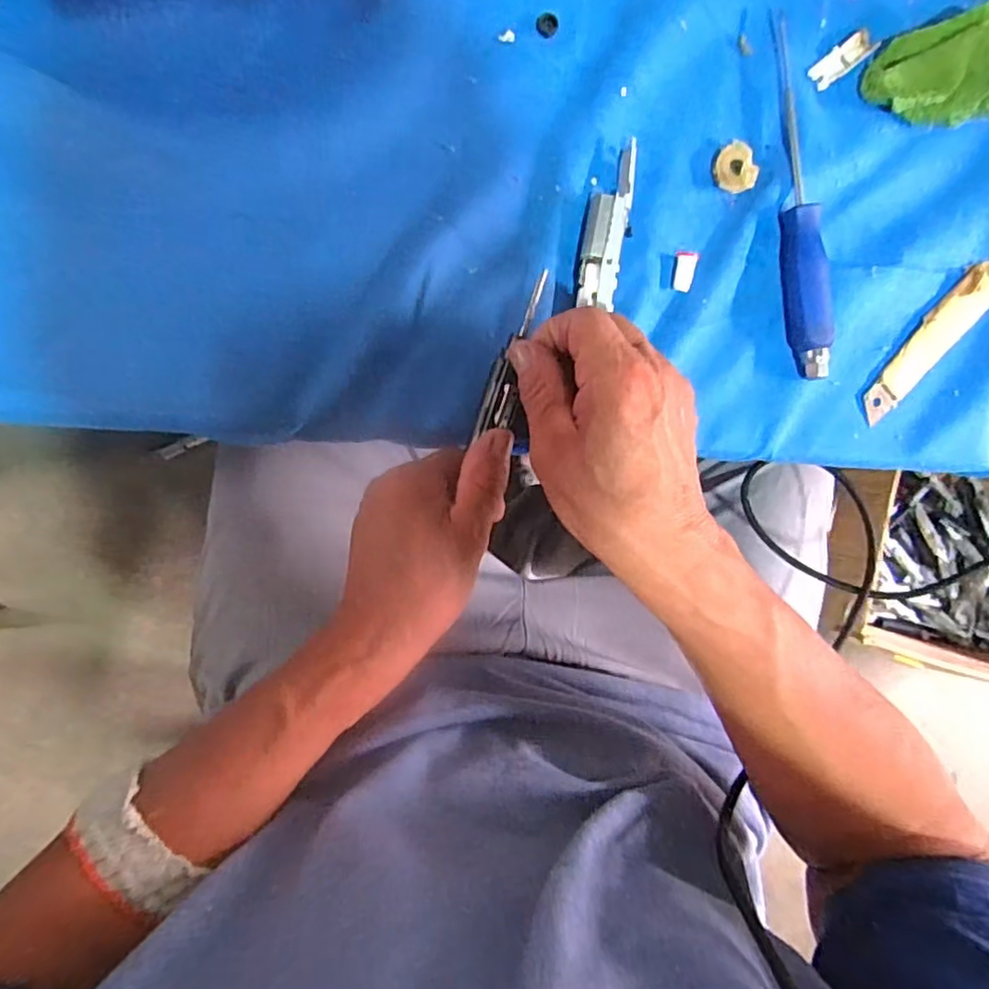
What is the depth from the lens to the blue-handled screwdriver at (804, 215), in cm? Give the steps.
Opposite edges: (778, 16), (808, 380)
True size across the view ≈ 19.5 cm
Size in the image = √((808 − 778)² + (380 − 16)²) = 365 px
Focal length ≈ 630 px
Depth = focal length × true size / size in the image = 630 × 19.5 / 365 = 33.7 cm
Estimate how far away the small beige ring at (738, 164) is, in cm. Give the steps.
Opposite edges: (735, 140), (735, 195)
True size across the view ≈ 2.9 cm
Size in the image = 195 − 140 = 55 px
Depth = focal length × true size / size in the image = 630 × 2.9 / 55 = 33.2 cm
